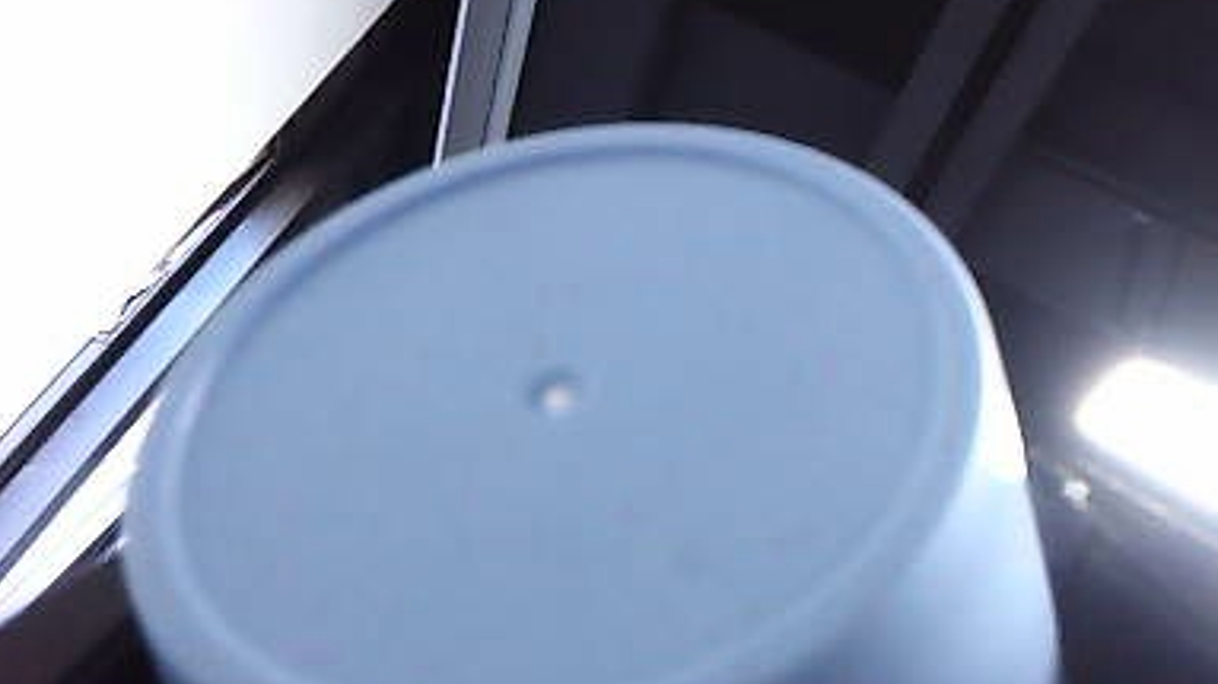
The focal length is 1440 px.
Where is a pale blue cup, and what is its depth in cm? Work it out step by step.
Location: (574, 462)
Edge pixels: (125, 547), (1038, 547)
Apparent span = 1038 - 125 = 913 px
Real span: about 5.7 cm
Depth = focal length * real span / apparent span = 1440 * 5.7 / 913 = 9.0 cm
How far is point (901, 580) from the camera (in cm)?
8.1
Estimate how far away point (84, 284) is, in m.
1.510
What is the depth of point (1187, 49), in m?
2.597
